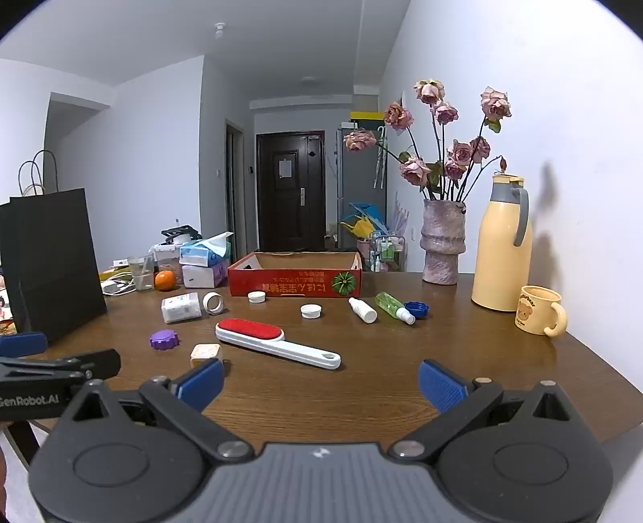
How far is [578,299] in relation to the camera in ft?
1.640

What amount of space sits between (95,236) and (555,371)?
165.91 inches

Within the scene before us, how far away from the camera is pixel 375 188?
10.639 ft

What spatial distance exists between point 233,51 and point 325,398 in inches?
141.12

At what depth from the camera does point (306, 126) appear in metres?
4.532

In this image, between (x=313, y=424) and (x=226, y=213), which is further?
(x=226, y=213)

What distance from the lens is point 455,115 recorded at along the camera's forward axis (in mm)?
555

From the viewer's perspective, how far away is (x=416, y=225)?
204.3cm

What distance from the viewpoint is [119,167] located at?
269.6 cm

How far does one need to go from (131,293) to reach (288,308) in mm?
512

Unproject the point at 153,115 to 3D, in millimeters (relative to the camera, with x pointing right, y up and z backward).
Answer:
(-1894, 1954, -2533)

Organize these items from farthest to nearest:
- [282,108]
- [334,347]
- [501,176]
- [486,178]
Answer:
[282,108] → [486,178] → [501,176] → [334,347]

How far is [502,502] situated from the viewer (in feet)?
0.118

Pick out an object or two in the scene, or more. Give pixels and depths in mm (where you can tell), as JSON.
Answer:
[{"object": "red cardboard box", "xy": [295, 276], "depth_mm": 711}, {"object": "cream plug adapter", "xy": [206, 354]}, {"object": "purple cap", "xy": [163, 339], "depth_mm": 469}, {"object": "red-and-white lint brush", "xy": [273, 341], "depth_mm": 463}, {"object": "white pill bottle", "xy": [181, 306], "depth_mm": 574}, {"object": "white spray bottle", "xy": [362, 308], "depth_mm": 588}]

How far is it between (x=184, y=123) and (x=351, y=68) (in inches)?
86.62

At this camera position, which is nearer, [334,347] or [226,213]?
[334,347]

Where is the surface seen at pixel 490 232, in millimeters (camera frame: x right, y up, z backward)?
(381, 132, -599)

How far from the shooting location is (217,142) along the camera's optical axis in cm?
317.1
